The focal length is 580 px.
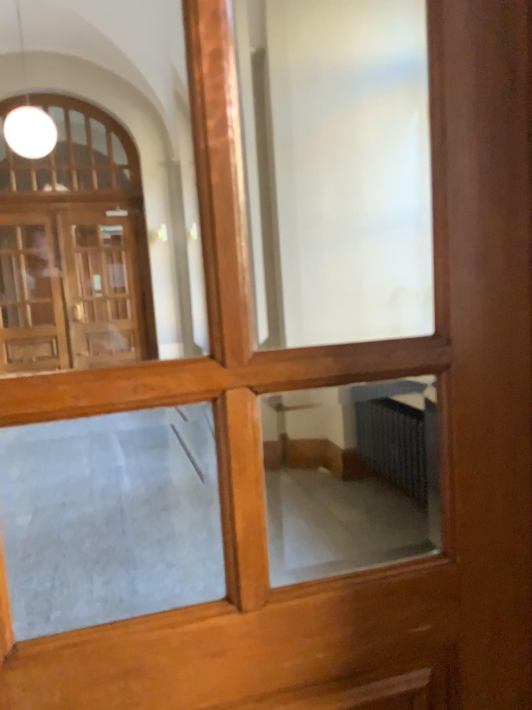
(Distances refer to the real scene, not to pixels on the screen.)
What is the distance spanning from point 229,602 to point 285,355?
39cm

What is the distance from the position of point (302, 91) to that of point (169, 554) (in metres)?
3.39

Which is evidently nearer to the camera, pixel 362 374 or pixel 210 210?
pixel 210 210

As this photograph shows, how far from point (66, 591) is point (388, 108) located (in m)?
3.82

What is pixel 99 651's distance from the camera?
0.84 metres

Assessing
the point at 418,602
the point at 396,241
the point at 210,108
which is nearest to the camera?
the point at 210,108

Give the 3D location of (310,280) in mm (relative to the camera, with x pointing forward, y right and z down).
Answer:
(4559, 359, -528)

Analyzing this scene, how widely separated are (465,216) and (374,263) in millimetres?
3613

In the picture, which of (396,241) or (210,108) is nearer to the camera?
(210,108)

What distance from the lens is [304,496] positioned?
402cm

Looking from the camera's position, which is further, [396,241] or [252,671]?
[396,241]

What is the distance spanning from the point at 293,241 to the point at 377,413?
152 cm

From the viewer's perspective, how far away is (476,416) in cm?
96

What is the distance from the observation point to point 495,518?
1001 millimetres

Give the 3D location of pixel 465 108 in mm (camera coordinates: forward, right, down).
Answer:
(901, 313, -372)

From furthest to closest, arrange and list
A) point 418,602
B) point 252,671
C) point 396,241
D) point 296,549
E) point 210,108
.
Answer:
point 396,241
point 296,549
point 418,602
point 252,671
point 210,108

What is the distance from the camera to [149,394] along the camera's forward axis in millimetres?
825

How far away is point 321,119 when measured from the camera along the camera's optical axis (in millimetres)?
4367

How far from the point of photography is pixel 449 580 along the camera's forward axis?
3.21 feet

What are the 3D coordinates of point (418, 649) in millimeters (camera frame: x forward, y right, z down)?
(991, 263, 517)

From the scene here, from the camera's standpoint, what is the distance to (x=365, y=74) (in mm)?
4270

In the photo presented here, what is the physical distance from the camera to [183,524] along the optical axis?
367 cm

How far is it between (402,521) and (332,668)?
2.76 meters
